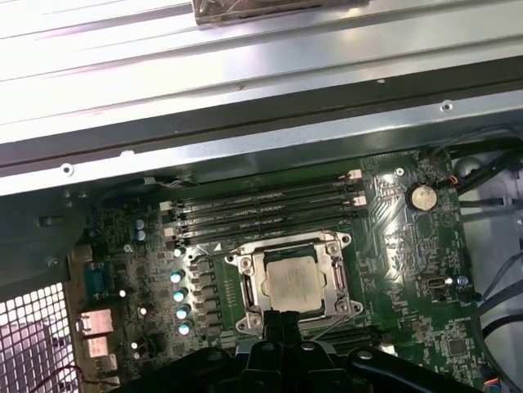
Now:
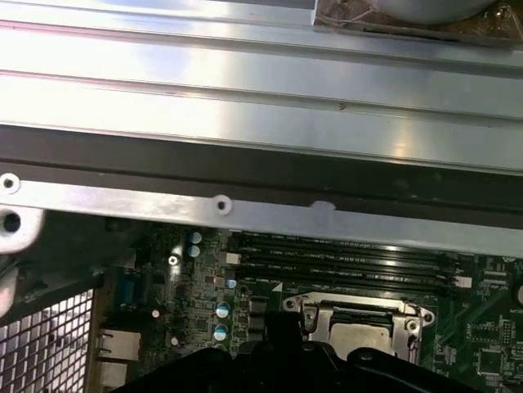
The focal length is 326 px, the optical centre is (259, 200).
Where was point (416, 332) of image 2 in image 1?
[337, 253]
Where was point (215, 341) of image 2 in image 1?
[178, 304]
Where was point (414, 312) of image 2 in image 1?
[333, 237]
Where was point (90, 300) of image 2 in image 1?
[61, 292]
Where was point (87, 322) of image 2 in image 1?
[63, 309]
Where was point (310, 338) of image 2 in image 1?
[252, 282]
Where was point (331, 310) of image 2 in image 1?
[262, 253]
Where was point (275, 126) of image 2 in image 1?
hidden
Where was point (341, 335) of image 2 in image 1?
[275, 271]
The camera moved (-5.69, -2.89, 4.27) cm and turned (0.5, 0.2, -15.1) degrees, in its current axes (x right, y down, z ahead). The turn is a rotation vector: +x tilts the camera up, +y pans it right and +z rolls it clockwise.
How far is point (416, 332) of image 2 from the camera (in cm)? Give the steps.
Match in image 1: (337, 253)
Lens distortion: small
With the camera's turn undone = (337, 253) rotated by (-0.5, -0.2, 15.1) degrees = (319, 274)
Shift in x = 319 - 416 = -97 px
Pixels from centre = 319 - 259 = 60 px
Depth = (focal length * move right - pixels from centre * move ahead) / shift = (326 * (-5.69) - 60 * 4.27) / (-97) = (-1854.94 - 256.2) / (-97) = -2111.14 / (-97) = 21.8 cm
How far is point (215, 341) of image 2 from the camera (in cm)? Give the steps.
Match in image 1: (178, 304)
Lens distortion: small
With the camera's turn undone = (178, 304) rotated by (-0.5, -0.2, 15.1) degrees = (152, 282)
Shift in x = 152 - 215 = -63 px
Pixels from centre = 152 - 259 = -107 px
Depth = (focal length * move right - pixels from centre * move ahead) / shift = (326 * (-5.69) - (-107) * 4.27) / (-63) = (-1854.94 - (-456.89)) / (-63) = -1398.05 / (-63) = 22.2 cm
